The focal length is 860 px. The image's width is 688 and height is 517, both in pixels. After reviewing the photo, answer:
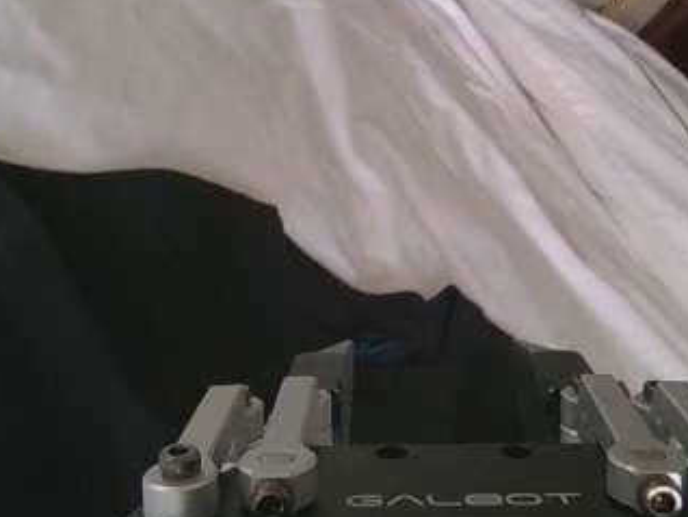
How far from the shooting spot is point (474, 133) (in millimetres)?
819

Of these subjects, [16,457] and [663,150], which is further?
[663,150]

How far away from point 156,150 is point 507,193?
40.9cm

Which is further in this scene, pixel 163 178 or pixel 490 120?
pixel 490 120

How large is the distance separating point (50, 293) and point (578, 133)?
0.806 metres

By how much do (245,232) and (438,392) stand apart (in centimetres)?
13.9

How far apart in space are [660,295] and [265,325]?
0.532 metres

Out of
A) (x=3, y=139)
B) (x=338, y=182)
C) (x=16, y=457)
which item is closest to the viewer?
(x=16, y=457)

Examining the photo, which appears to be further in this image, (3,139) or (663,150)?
(663,150)

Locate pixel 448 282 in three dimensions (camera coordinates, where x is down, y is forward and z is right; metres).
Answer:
(0.016, 0.609, 0.075)

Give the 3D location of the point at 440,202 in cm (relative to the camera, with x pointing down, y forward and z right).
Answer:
(-4.6, 67.9, 7.8)

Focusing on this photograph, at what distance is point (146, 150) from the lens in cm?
46.9

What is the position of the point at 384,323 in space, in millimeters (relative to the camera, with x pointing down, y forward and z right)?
(38, 513, 24)

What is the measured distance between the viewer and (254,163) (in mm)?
536

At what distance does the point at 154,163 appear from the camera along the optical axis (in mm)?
468

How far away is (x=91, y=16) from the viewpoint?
0.521 metres

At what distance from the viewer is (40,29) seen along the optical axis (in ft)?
1.557

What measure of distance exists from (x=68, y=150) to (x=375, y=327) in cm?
19.9

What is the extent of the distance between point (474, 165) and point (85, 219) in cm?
46.6

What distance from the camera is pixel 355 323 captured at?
504mm

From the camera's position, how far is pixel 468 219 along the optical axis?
0.695 meters

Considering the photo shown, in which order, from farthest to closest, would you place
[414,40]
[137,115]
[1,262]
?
1. [414,40]
2. [137,115]
3. [1,262]

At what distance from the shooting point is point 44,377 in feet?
1.041
